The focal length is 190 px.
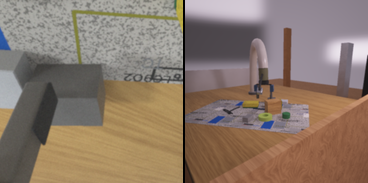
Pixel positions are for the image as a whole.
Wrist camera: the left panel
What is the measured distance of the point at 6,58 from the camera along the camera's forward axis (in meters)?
0.147

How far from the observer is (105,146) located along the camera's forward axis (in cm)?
30.8

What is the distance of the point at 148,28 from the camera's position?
11.8 cm

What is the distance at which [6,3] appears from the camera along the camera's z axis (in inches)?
4.66

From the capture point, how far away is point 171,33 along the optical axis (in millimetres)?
119

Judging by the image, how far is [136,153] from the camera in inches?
12.71

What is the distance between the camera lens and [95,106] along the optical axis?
145 millimetres

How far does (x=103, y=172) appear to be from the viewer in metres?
0.432

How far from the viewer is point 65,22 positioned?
0.124 metres
